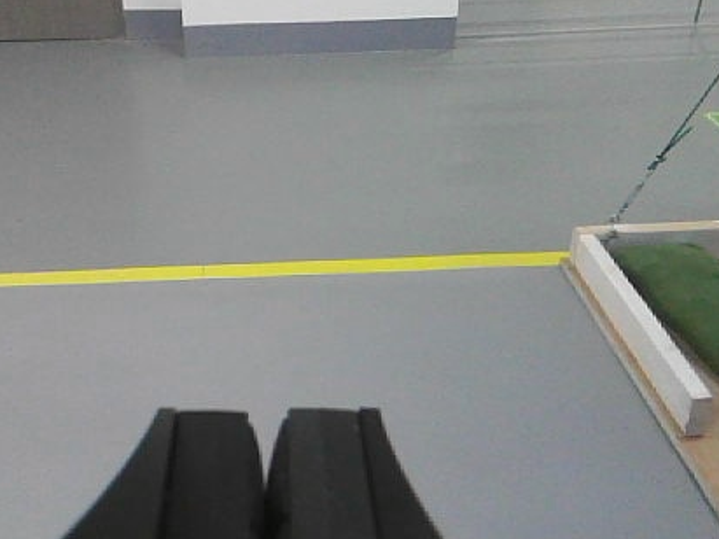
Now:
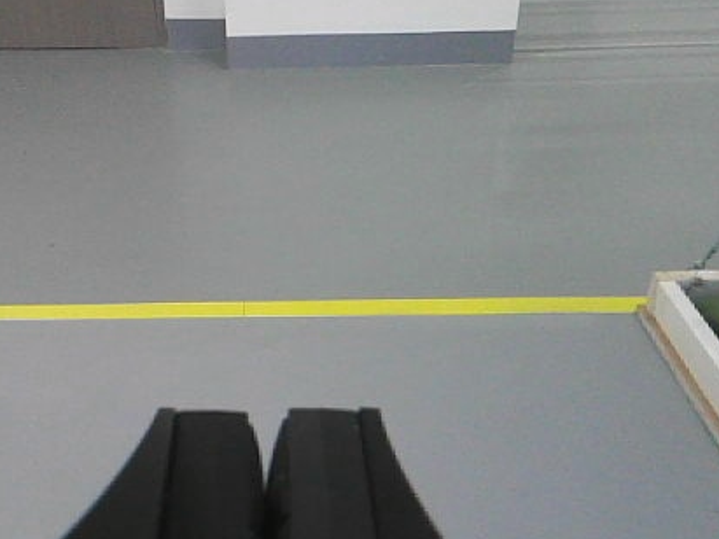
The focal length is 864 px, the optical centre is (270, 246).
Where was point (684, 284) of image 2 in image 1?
[601, 236]
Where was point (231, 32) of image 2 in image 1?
[187, 22]
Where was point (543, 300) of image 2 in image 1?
[477, 256]
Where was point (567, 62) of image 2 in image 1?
[506, 46]
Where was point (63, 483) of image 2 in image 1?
[37, 425]
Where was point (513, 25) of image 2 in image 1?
[454, 12]
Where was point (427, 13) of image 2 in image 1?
[374, 1]
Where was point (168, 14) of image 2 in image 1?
[126, 6]
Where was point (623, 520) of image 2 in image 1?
[542, 437]
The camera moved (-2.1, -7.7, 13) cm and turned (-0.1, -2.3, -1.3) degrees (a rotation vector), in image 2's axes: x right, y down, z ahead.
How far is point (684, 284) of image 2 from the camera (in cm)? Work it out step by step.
In image 1: (601, 236)
Lens distortion: small
Without the rotation = (601, 236) rotated by (0.1, 2.3, 1.3) degrees = (642, 242)
Parallax in x = 642 - 684 = -42 px
Pixels from centre = 642 - 270 = 372 px
Depth = (focal length * move right - pixels from centre * move ahead) / parallax = (864 * (-2.1) - 372 * 13) / (-42) = (-1814.4 - 4836) / (-42) = -6650.4 / (-42) = 158.3 cm
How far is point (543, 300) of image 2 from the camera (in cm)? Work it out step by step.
In image 1: (477, 256)
Lens distortion: small
Without the rotation = (477, 256) rotated by (0.1, 2.3, 1.3) degrees = (514, 260)
Parallax in y = 260 - 300 = -40 px
Pixels from centre = 260 - 246 = 14 px
Depth = (focal length * move down - pixels from centre * move ahead) / parallax = (864 * (-7.7) - 14 * 13) / (-40) = (-6652.8 - 182) / (-40) = -6834.8 / (-40) = 170.9 cm
